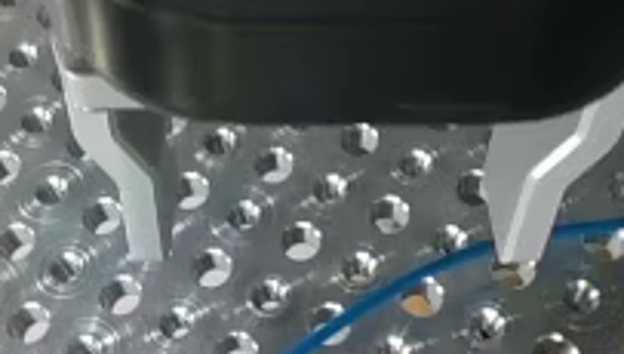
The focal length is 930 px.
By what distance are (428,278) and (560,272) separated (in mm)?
27

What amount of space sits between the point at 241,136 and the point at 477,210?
0.182ft

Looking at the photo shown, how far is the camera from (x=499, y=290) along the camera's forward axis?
19.4cm

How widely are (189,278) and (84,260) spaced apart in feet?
0.078

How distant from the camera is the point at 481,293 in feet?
0.636

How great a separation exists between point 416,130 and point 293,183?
0.100 feet

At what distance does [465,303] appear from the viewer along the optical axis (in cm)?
19.3

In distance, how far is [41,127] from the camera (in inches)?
8.63

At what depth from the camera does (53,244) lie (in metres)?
0.204

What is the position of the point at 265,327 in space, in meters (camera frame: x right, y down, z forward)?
(-0.010, 0.031, 0.192)

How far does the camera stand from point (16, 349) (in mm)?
192

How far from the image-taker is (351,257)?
19.9 cm

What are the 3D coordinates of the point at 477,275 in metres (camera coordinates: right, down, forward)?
(0.034, 0.021, 0.196)

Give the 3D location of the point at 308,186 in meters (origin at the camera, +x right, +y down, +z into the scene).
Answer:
(-0.001, 0.002, 0.208)

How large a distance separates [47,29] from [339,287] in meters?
0.101

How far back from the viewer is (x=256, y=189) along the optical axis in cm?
20.8

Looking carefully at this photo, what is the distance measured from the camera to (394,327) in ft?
0.627
